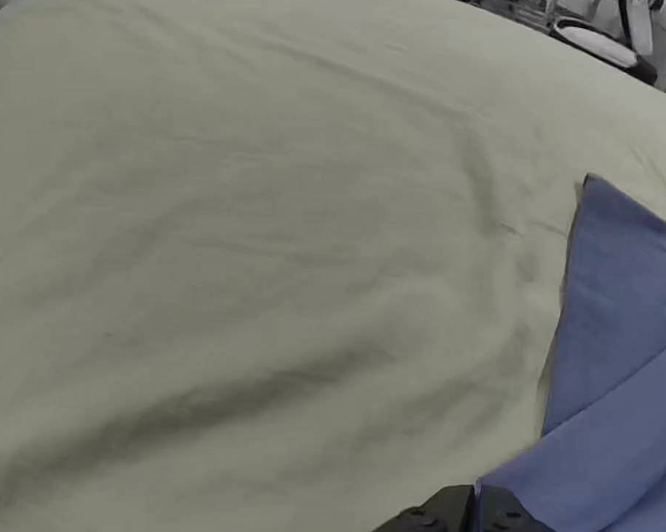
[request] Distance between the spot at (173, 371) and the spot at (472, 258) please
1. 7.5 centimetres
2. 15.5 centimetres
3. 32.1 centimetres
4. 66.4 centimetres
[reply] 2.
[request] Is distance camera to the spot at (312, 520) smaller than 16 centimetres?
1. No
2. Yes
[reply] 2.
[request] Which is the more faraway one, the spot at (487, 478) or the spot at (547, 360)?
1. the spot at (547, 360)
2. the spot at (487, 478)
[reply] 1.
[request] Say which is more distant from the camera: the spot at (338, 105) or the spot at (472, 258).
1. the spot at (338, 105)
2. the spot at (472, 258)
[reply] 1.
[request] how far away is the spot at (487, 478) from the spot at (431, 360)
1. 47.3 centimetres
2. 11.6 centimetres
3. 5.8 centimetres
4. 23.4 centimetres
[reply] 3.
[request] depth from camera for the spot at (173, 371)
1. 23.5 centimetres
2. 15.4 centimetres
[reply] 2.
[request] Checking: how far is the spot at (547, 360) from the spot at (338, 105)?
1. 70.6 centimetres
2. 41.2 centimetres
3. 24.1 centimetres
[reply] 3.
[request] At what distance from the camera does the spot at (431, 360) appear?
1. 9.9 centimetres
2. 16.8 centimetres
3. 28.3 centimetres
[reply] 2.
